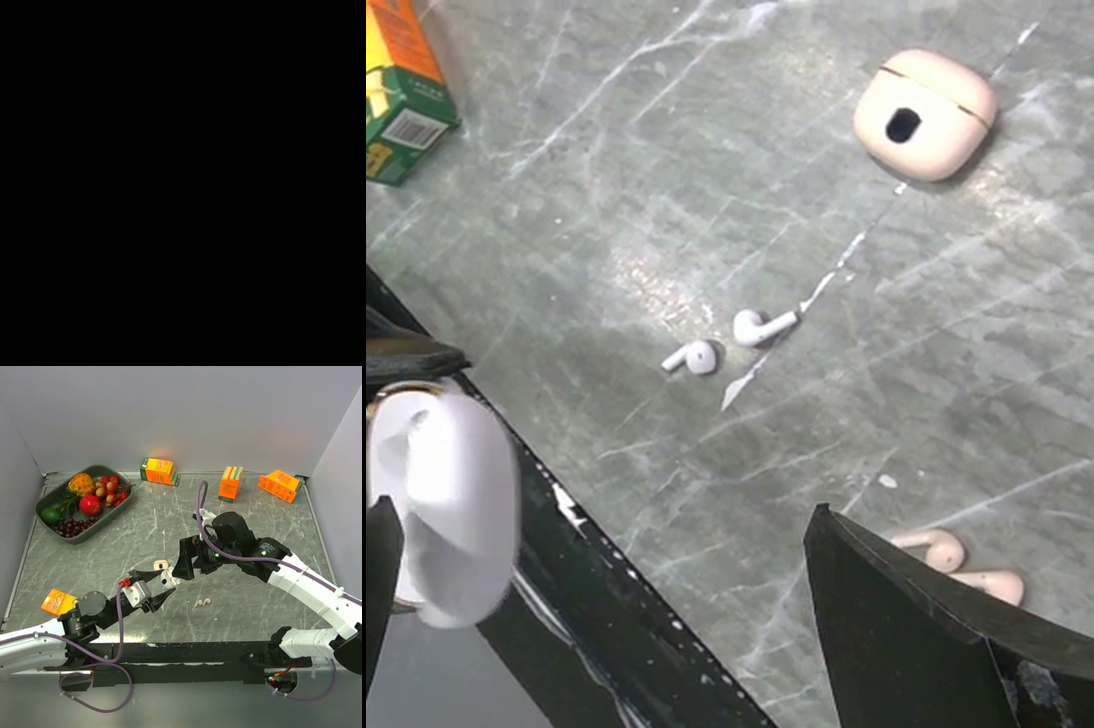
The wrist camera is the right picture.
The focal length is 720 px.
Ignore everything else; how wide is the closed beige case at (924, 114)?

5.4 cm

